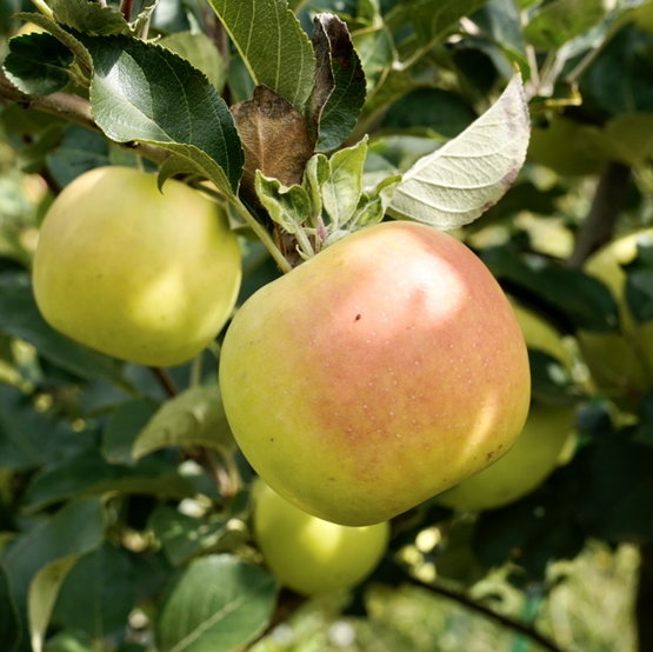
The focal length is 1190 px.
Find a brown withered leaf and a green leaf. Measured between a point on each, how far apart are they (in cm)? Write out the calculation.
Brown withered leaf: pixel (272, 138), depth: about 30.9 cm
Green leaf: pixel (104, 480), depth: about 43.8 cm
Difference across the image: about 12.6 cm
Depth difference = 43.8 - 30.9 = 12.9 cm
Straight-line distance = sqrt(difference across the image^2 + depth difference^2) = sqrt(12.6^2 + 12.9^2) = 18.0 cm
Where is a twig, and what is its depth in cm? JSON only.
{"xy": [601, 213], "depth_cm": 53.7}
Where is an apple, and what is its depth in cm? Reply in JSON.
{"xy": [375, 374], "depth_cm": 28.4}
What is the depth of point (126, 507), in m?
0.534
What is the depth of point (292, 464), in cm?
29.1
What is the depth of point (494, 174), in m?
0.322
